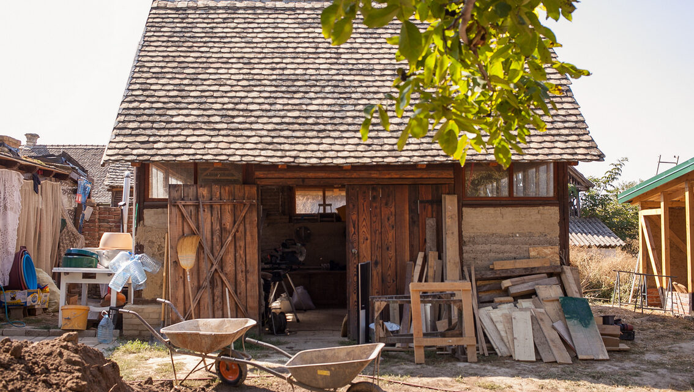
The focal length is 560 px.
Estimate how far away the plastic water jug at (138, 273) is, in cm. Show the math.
Edge pixels: (134, 258), (140, 284)
Real size ≈ 39.6 cm
Apparent size = sqrt((140 - 134)^2 + (284 - 258)^2) = 27 px
Depth = focal length * real size / apparent size = 560 * 39.6 / 27 = 821.3 cm
